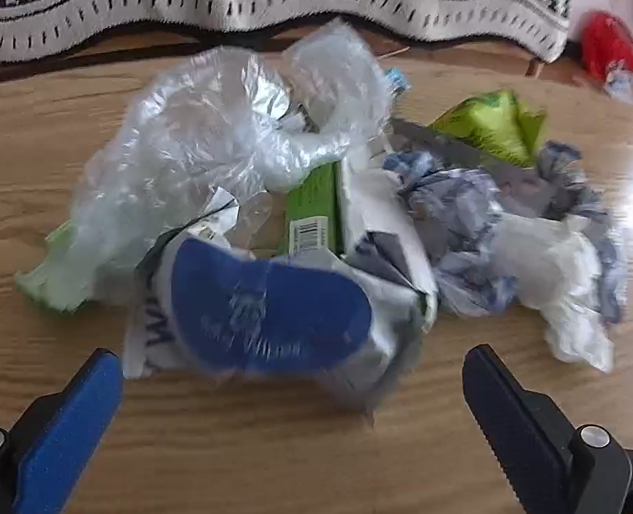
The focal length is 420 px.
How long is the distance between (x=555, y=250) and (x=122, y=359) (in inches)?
7.73

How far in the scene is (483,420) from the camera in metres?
0.097

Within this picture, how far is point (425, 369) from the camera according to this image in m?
0.174

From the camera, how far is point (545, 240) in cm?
18.3

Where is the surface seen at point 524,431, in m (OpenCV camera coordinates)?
(0.045, 0.038, 0.077)

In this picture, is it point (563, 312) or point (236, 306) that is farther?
point (563, 312)

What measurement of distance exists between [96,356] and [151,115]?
91 millimetres

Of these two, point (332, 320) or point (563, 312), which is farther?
point (563, 312)

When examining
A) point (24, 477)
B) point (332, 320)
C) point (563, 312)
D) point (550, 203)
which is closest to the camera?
point (24, 477)

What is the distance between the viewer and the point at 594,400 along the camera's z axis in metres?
0.167

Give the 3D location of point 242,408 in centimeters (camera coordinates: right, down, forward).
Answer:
(-2.8, 5.9, 15.5)

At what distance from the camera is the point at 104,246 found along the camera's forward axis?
14.1 cm

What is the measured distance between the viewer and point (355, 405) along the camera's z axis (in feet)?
0.513

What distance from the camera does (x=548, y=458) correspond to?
6.7cm

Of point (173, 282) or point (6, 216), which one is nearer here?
point (173, 282)

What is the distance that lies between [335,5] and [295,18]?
0.277ft

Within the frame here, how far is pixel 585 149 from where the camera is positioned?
313 millimetres

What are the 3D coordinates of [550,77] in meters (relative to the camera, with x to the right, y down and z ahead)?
(1.047, -0.769, 1.539)

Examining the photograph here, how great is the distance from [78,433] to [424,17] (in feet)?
3.042

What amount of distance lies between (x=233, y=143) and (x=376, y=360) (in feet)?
0.326

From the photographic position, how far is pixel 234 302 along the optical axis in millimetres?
119

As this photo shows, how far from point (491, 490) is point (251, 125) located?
0.178 m

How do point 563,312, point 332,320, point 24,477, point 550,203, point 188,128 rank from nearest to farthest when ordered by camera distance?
point 24,477 < point 332,320 < point 188,128 < point 563,312 < point 550,203
